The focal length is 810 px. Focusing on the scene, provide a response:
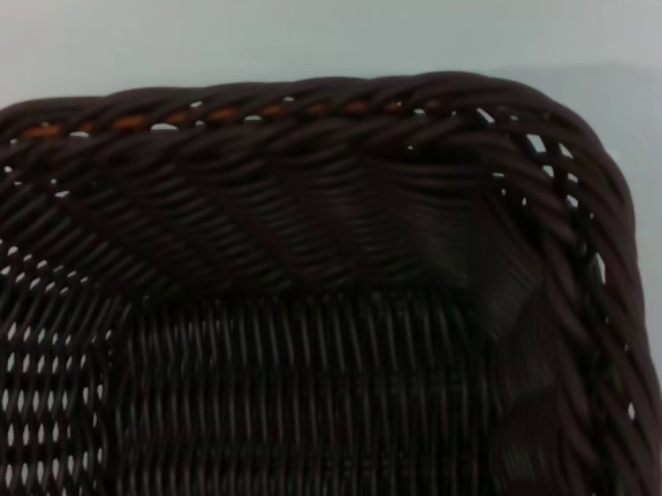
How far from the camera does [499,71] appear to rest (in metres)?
0.296

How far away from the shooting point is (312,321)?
0.282m

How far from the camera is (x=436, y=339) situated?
26.9cm

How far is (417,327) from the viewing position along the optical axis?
271 mm

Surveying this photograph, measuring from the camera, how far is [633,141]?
280mm

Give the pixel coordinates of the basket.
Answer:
[298, 339]

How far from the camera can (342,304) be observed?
28.1 centimetres

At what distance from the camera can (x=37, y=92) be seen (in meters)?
0.353
